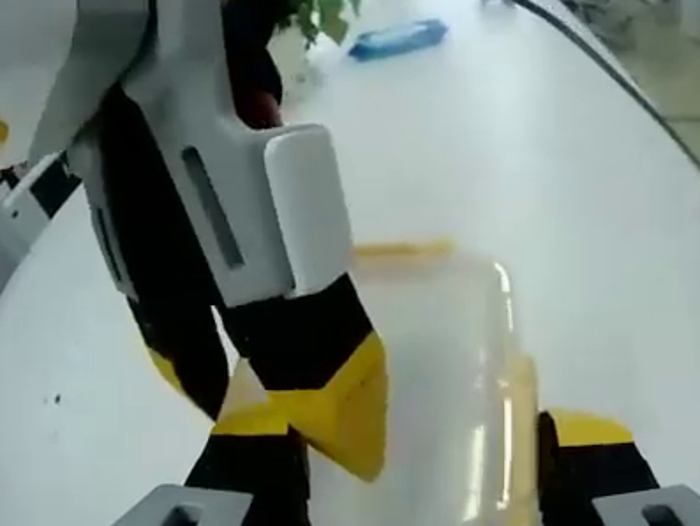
Which lies at a shorter distance from the camera: point (543, 371) or point (632, 4)?
Answer: point (543, 371)
Which lies at a shorter distance from the camera: point (692, 309) or point (325, 217)?
Answer: point (325, 217)
Which lies at a shorter distance from the camera: point (501, 105) or point (677, 120)?
Answer: point (501, 105)
Give me the range from the camera to point (475, 293).
Answer: approx. 22.4 cm
